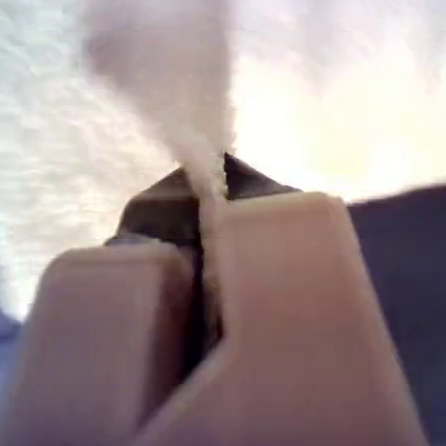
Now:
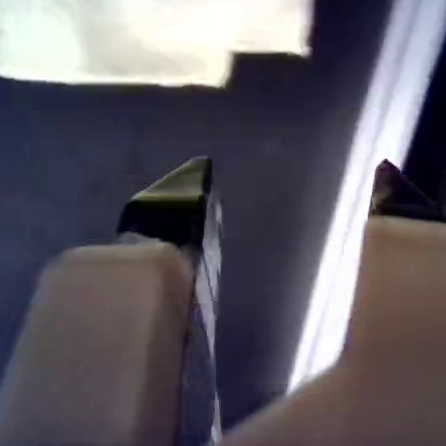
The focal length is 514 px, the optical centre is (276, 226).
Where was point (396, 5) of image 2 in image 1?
out of view
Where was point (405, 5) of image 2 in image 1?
out of view
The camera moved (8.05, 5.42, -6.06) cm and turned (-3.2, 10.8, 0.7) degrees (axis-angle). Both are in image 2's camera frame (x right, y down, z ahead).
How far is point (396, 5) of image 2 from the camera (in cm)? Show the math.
In image 1: out of view, so can't triangulate
Depth ≈ 37.8 cm
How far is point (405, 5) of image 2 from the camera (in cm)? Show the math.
In image 1: out of view, so can't triangulate
Depth ≈ 37.9 cm
